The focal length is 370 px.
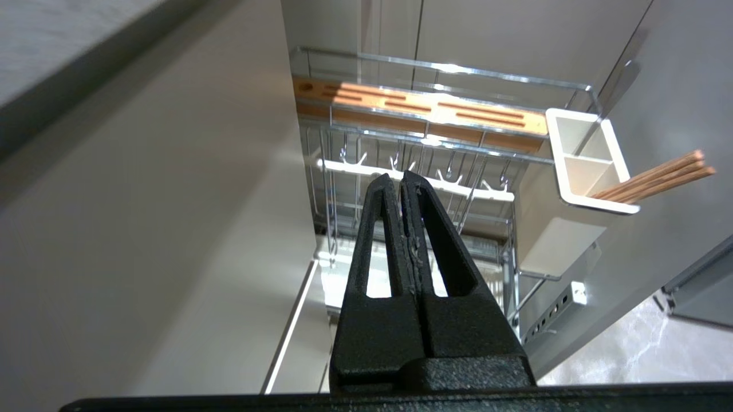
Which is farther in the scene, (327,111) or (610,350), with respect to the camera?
(610,350)

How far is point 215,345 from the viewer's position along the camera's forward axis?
0.257 metres

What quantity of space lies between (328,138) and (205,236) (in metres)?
0.340

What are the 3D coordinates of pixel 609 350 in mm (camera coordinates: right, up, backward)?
(581, -328, -863)

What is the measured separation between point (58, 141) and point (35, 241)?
0.034 meters

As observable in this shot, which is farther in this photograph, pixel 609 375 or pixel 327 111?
pixel 609 375

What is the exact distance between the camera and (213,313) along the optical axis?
25.0 centimetres

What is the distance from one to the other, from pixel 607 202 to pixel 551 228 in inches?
2.73

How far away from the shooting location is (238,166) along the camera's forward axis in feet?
0.836

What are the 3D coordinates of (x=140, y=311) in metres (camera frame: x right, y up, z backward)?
(-0.106, -0.048, -0.176)

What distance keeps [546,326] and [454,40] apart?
0.495m

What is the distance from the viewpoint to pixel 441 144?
1.601 feet

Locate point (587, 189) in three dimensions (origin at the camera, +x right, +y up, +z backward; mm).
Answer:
(279, 28, -457)

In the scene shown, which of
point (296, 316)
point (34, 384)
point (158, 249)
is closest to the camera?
point (34, 384)

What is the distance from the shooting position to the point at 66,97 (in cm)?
12.5

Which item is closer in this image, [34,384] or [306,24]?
[34,384]

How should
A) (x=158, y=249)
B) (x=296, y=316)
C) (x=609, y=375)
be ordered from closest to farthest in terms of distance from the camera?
(x=158, y=249)
(x=296, y=316)
(x=609, y=375)

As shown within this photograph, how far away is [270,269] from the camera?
0.347 meters

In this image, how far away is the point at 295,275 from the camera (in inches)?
16.99

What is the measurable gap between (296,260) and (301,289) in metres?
0.056

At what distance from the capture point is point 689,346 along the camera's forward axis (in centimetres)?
86.3

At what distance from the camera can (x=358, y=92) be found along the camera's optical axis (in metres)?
0.515

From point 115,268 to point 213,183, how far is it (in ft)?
0.266
